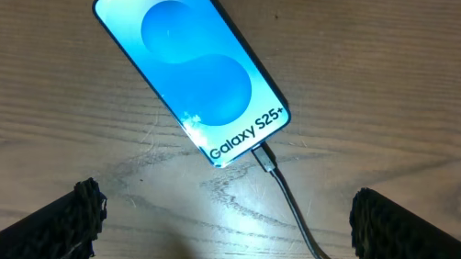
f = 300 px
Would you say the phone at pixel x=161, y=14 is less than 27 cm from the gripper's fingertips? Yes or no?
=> Yes.
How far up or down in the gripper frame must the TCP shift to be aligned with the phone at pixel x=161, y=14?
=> Up 3.4 cm.
